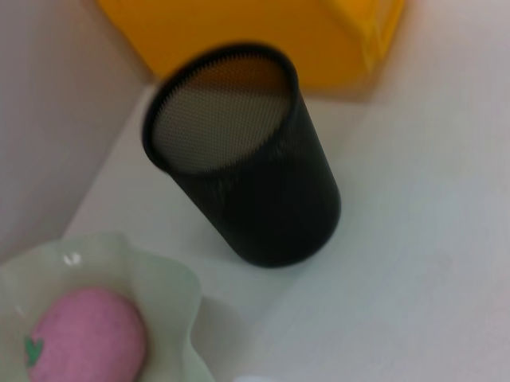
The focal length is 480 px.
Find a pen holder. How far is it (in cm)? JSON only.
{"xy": [246, 176], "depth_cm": 21.7}
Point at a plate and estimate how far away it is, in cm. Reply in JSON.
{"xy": [159, 279], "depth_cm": 25.8}
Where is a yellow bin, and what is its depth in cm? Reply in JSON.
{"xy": [263, 32], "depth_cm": 31.5}
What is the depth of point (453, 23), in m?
0.34
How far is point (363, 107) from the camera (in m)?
0.33
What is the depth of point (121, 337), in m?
0.26
